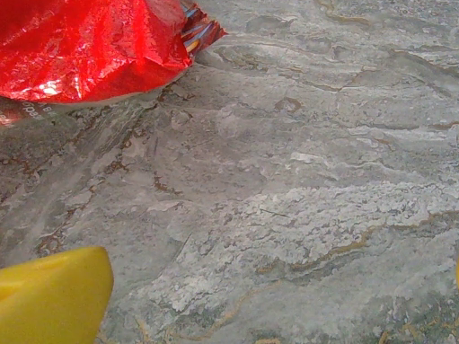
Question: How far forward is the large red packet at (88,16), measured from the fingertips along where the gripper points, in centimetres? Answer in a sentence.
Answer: Looking down the gripper's axis, the fingertips are behind the large red packet at (88,16) by 5.6 centimetres.

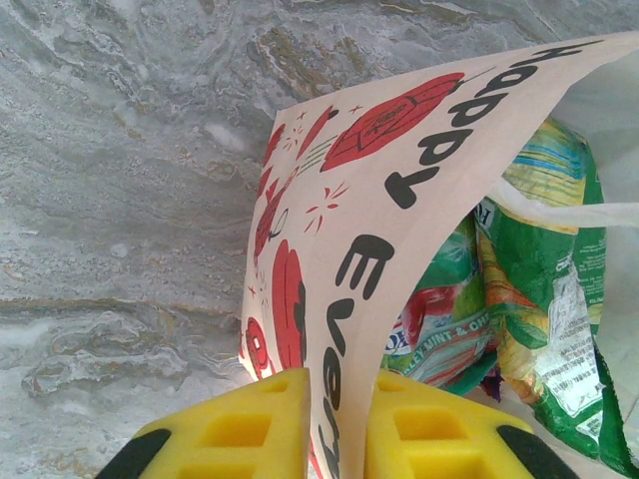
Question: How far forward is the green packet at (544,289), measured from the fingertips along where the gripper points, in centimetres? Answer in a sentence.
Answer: Looking down the gripper's axis, the fingertips are behind the green packet at (544,289) by 5.6 centimetres.

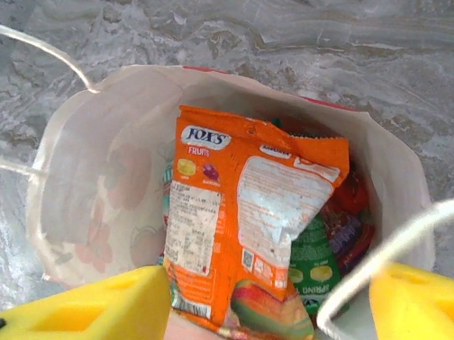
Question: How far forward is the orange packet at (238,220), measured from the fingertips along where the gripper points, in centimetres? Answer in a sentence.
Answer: Looking down the gripper's axis, the fingertips are behind the orange packet at (238,220) by 11.7 centimetres.

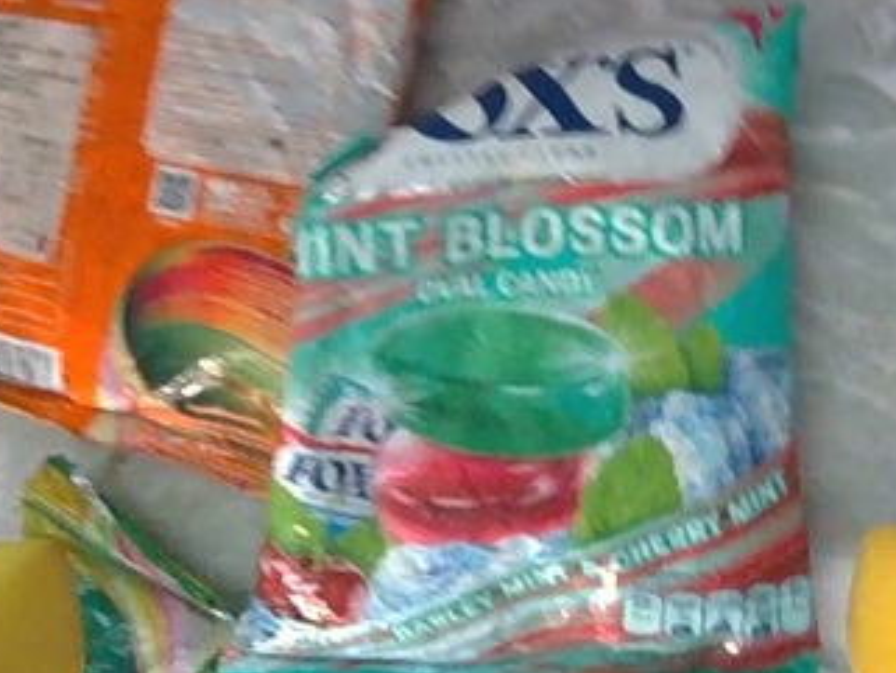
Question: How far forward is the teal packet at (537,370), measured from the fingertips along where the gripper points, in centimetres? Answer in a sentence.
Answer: Looking down the gripper's axis, the fingertips are behind the teal packet at (537,370) by 11.3 centimetres.

